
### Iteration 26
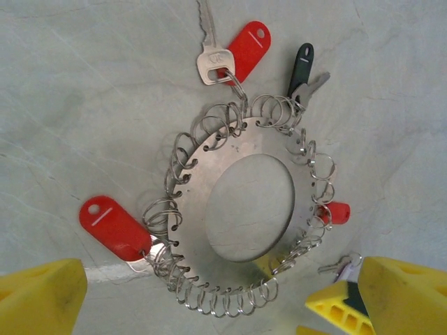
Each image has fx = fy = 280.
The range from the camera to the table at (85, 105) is 141 mm.

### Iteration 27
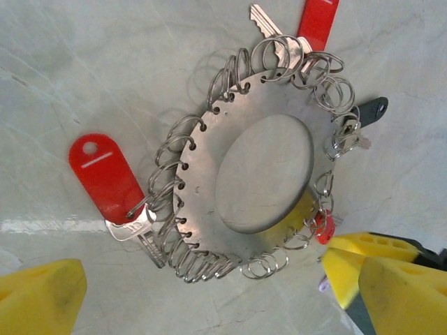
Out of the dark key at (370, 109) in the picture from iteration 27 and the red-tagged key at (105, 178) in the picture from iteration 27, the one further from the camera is the dark key.
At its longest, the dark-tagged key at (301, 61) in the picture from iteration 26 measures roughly 32 mm.
